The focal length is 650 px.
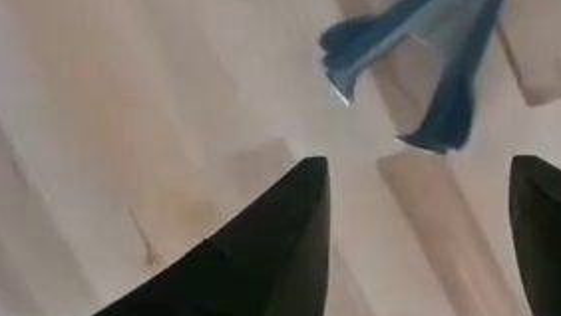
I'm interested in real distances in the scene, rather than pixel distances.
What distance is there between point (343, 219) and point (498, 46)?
8.8 centimetres

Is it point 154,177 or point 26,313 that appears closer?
point 154,177

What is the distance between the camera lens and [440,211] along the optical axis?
0.221 meters

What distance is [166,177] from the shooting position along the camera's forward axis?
0.890ft

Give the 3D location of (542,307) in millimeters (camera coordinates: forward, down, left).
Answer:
(92, 22, -38)

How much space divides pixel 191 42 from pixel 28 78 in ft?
0.283

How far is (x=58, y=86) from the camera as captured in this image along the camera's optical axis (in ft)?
0.919

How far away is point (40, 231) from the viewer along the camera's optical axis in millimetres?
319

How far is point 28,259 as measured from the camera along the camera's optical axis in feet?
1.080

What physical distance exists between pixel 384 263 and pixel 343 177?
3.6cm

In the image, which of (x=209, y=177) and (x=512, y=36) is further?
(x=209, y=177)

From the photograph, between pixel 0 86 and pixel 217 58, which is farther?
pixel 0 86

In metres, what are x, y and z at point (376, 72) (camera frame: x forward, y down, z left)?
(0.211, -0.028, -0.032)

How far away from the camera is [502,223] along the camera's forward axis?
0.212m

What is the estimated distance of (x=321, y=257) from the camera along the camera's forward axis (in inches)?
3.71

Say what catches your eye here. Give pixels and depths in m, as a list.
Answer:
- staple remover (464, 66): 0.191 m

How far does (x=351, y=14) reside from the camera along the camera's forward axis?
0.676 feet

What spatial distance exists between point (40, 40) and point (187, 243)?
0.102m
